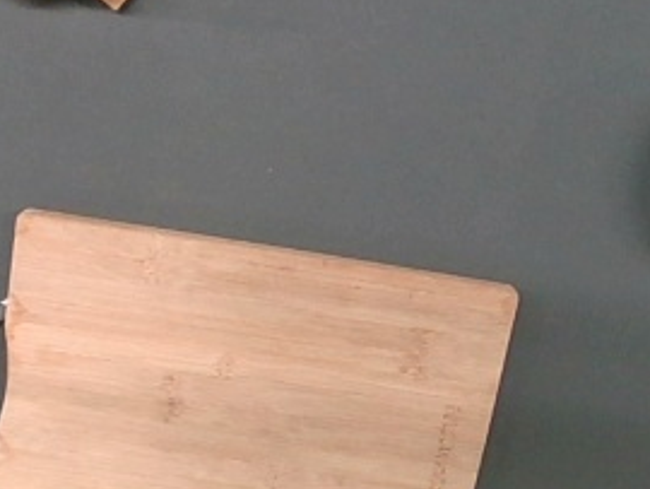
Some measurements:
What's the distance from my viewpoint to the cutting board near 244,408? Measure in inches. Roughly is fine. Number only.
25
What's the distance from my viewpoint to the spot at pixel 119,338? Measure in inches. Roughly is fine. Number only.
24
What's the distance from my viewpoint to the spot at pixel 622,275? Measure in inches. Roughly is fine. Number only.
25
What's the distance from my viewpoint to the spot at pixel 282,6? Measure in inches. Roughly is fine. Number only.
23
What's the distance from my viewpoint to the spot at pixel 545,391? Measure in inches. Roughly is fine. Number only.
26
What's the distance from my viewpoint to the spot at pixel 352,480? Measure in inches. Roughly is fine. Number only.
26
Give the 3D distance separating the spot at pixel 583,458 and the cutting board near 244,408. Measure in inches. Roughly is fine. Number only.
9
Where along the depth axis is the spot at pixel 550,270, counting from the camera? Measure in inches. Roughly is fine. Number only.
25
